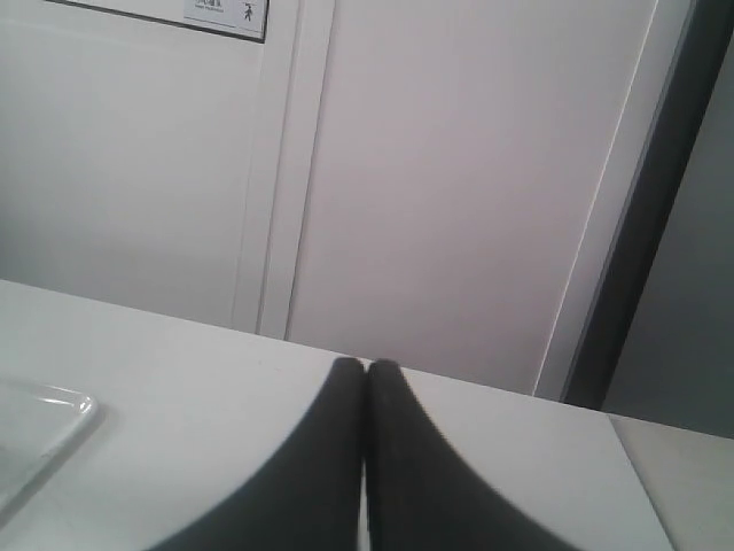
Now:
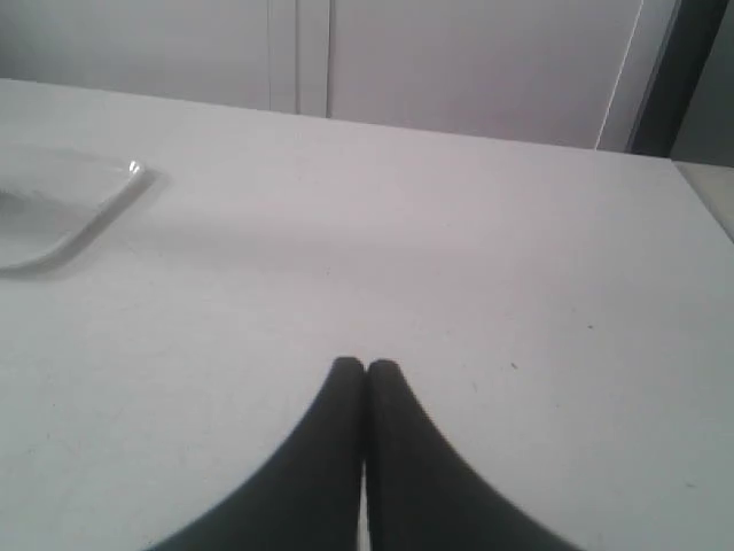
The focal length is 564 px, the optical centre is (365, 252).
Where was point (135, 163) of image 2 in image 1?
[88, 400]
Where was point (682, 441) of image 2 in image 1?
out of view
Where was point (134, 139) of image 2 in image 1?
[91, 364]
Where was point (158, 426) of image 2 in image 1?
out of view
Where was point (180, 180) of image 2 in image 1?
[129, 421]
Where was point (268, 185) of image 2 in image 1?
[217, 429]
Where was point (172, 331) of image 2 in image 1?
out of view
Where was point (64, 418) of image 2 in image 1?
out of view
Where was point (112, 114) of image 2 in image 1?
[74, 330]
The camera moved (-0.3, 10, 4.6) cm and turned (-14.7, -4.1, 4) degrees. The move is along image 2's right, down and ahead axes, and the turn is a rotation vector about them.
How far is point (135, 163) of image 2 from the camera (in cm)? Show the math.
Match in image 1: (88, 400)
Lens distortion: small
With the camera's turn undone = (88, 400) rotated by (14.7, 4.1, -4) degrees = (151, 266)
Disparity in y = 266 - 163 = 103 px
Pixels from centre = 266 - 252 = 14 px
Depth = (focal length * move down - pixels from centre * move ahead) / disparity = (564 * 10 - 14 * 4.6) / 103 = (5640 - 64.4) / 103 = 5575.6 / 103 = 54.1 cm
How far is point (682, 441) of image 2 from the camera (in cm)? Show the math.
Match in image 1: out of view, so can't triangulate
Depth ≈ 32.6 cm
